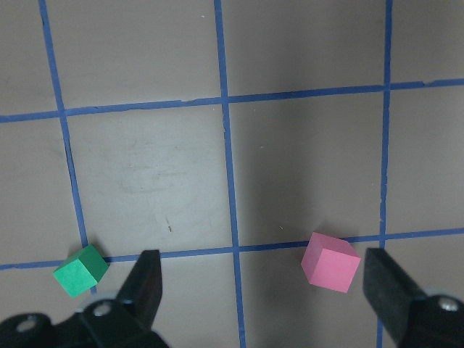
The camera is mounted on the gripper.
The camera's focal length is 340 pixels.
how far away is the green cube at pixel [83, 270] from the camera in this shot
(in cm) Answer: 49.4 cm
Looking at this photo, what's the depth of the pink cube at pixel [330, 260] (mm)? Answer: 488 mm
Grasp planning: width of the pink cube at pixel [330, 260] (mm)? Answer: 79 mm
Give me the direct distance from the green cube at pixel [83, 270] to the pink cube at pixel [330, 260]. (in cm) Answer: 36.1 cm
